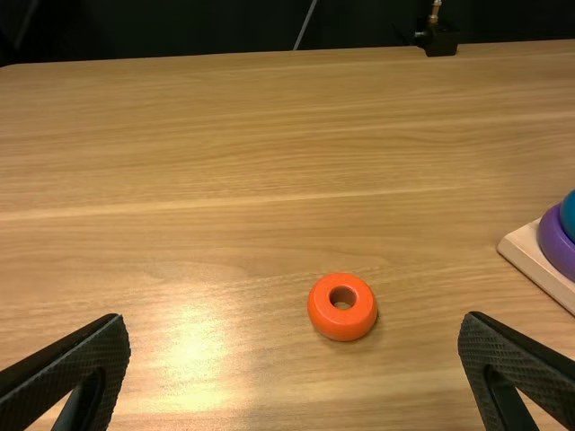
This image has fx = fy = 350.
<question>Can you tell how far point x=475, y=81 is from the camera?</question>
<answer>0.473 m</answer>
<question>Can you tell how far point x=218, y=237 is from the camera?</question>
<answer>0.279 m</answer>
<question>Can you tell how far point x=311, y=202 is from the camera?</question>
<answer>0.306 m</answer>
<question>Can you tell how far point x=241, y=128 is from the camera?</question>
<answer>0.395 m</answer>
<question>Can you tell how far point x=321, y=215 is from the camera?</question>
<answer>0.293 m</answer>
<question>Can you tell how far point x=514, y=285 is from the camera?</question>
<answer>0.241 m</answer>
